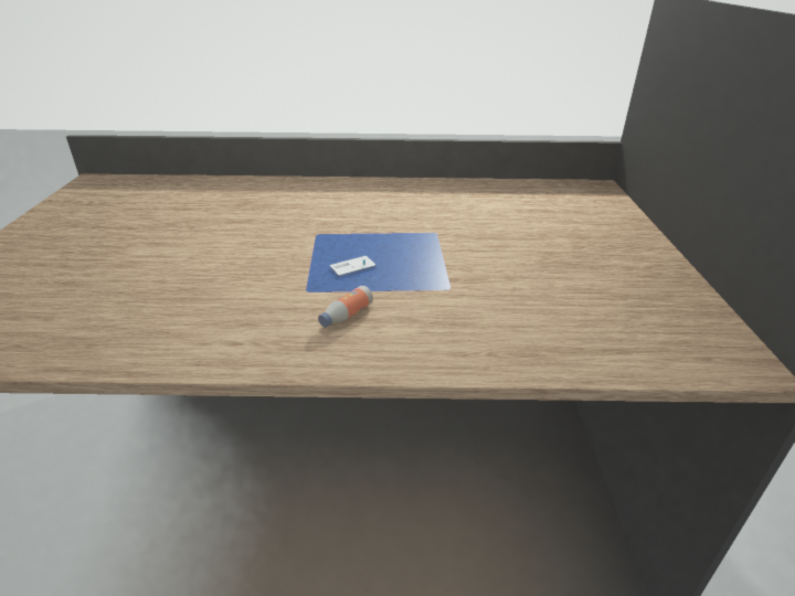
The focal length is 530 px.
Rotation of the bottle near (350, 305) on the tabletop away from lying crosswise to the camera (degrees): 50 degrees
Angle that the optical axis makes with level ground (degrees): 33 degrees
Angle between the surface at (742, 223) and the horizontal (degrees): 90 degrees
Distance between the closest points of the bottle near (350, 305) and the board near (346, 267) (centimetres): 11.4 cm
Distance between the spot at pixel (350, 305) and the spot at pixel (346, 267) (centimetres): 21.8 cm
